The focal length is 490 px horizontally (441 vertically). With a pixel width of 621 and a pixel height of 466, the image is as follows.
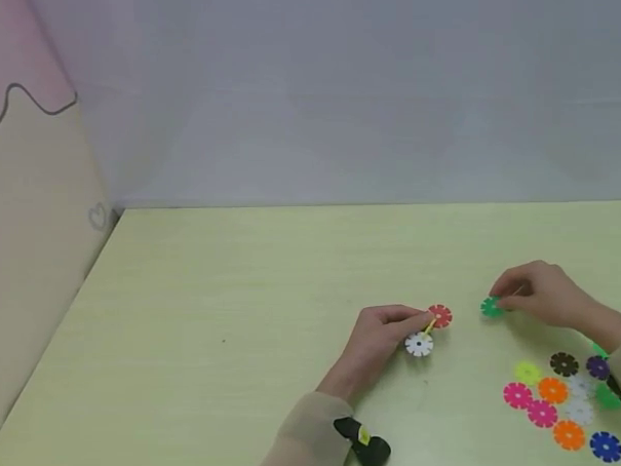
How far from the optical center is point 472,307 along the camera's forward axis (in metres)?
0.63

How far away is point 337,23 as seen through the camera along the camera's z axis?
1.875 ft

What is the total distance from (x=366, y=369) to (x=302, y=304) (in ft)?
0.56

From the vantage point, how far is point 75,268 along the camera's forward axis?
74.5cm

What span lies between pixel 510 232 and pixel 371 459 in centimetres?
40.5

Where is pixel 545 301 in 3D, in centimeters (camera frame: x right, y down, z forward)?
(25.9, 8.5, 51.6)

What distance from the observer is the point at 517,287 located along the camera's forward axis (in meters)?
0.57

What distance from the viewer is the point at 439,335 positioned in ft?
2.05

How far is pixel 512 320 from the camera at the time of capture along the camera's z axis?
0.61m

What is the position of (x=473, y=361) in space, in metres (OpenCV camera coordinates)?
(0.199, 0.174, 0.589)

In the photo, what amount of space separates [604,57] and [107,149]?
0.73 m

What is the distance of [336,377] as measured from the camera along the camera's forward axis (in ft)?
1.74

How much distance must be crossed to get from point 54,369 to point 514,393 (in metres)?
0.56

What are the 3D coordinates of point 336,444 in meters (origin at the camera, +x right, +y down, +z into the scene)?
(0.028, 0.227, 0.493)

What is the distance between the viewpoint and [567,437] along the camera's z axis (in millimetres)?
509

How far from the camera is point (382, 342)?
549 millimetres
